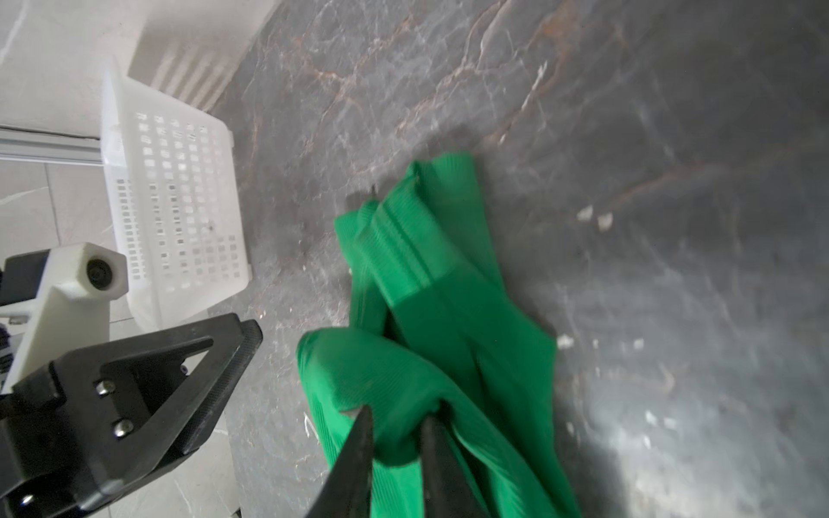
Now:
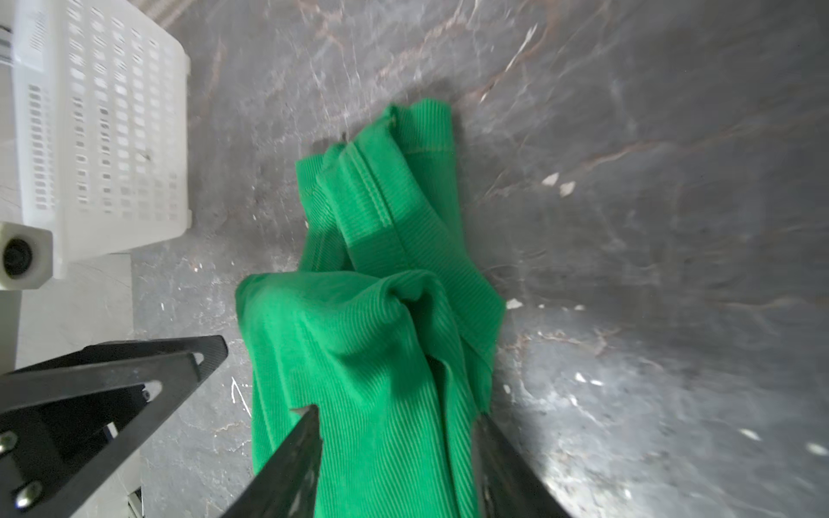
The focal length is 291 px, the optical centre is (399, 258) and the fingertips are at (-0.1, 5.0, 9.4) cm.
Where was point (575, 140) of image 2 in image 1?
[607, 171]
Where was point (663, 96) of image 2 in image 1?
[701, 117]
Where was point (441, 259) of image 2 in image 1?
[483, 308]
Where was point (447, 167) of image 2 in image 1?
[476, 214]
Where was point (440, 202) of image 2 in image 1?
[474, 251]
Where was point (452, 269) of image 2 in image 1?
[495, 315]
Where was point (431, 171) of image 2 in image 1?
[461, 220]
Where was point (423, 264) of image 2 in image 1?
[466, 314]
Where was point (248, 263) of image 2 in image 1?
[304, 309]
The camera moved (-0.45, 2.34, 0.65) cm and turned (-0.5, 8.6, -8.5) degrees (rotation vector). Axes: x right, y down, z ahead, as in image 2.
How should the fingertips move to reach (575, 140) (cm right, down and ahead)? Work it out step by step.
In image 1: (607, 171)
Lens distortion: small
Without the rotation = (607, 171) rotated by (0.5, -8.6, 8.5) degrees = (557, 202)
Shift in y = 202 - 140 = 62 px
Pixels from centre = 202 - 258 = -56 px
Depth = (focal length × move down - pixels from centre × move ahead) / shift = (291 × 2.34 - (-56) × 0.65) / 62 = (680.94 - (-36.4)) / 62 = 717.34 / 62 = 11.6 cm
Right of the camera ≈ 7.1 cm
Down from the camera ≈ -4.4 cm
From the fingertips = (right, down, depth) - fingertips = (7.1, -4.4, 11.6) - (-0.1, 5.0, 9.4) = (7.2, -9.4, 2.2) cm
Between the fingers? no
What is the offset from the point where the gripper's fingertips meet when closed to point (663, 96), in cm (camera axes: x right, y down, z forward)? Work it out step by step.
In image 1: (701, 117)
Lens distortion: small
Without the rotation = (701, 117) rotated by (0.5, -8.6, 8.5) degrees = (637, 170)
Shift in y = 170 - 96 = 74 px
Pixels from centre = 170 - 258 = -88 px
Depth = (focal length × move down - pixels from centre × move ahead) / shift = (291 × 2.34 - (-88) × 0.65) / 74 = (680.94 - (-57.2)) / 74 = 738.14 / 74 = 10.0 cm
Right of the camera ≈ 9.1 cm
Down from the camera ≈ -5.2 cm
From the fingertips = (right, down, depth) - fingertips = (9.1, -5.2, 10.0) - (-0.1, 5.0, 9.4) = (9.2, -10.2, 0.6) cm
Between the fingers? no
